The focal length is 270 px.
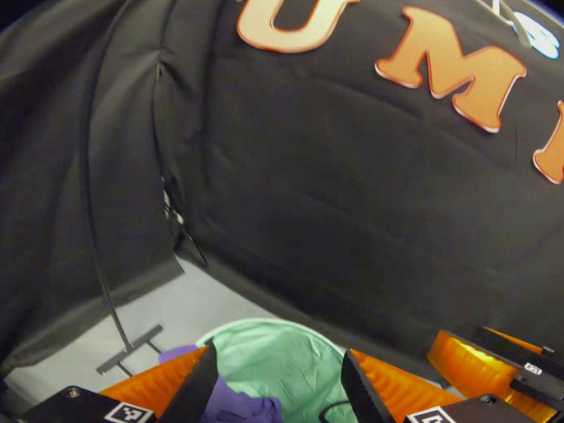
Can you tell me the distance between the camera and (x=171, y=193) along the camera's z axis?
87.1 centimetres

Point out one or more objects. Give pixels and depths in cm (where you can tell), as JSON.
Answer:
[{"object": "purple garment", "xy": [240, 422]}, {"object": "round green laundry hamper", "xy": [295, 360]}, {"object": "pale floor", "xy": [171, 314], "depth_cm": 75.2}]

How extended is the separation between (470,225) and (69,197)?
3.778ft

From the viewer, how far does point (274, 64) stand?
60.4cm

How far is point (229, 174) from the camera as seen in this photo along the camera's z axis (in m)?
0.800

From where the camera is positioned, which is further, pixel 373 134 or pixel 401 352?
pixel 401 352

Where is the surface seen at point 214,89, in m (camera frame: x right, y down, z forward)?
(-0.200, -0.423, 0.700)

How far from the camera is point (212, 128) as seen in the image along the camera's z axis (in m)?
0.758

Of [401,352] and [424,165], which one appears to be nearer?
[424,165]

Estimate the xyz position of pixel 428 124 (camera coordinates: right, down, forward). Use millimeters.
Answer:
(360, -259, 550)

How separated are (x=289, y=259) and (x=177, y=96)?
0.729m

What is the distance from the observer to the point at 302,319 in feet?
2.977

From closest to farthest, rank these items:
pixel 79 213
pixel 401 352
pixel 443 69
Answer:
pixel 443 69
pixel 79 213
pixel 401 352

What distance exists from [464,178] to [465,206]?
9.2cm

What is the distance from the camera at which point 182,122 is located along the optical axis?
775 mm

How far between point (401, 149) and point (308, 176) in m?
0.268

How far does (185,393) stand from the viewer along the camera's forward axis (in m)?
0.085

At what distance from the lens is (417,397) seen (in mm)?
77
